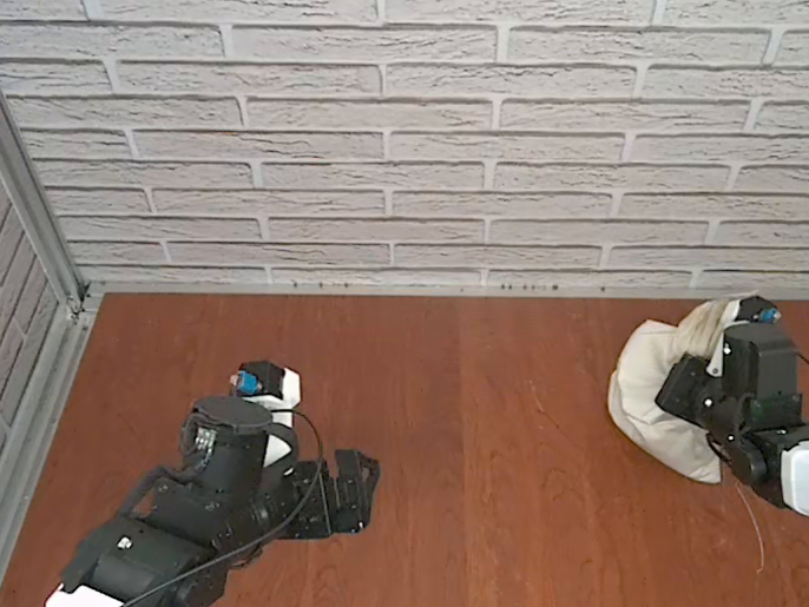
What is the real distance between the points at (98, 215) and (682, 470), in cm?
84.2
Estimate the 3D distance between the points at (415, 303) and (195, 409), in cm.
66.1
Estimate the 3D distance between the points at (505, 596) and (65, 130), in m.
0.780
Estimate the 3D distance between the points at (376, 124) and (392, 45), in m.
0.100
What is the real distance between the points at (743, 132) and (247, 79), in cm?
61.1
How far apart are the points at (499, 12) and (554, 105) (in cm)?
13.7
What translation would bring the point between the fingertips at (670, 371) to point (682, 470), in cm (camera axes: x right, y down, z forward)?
2.3, 11.8, 3.2
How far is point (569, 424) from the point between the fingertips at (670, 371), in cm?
15.8
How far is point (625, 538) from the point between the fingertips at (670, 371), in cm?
19.9
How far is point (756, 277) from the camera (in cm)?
123.4
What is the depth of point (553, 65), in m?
0.995
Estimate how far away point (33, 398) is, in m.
1.161
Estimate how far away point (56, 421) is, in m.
1.092
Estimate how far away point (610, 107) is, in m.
1.036
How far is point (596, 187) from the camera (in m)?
1.127
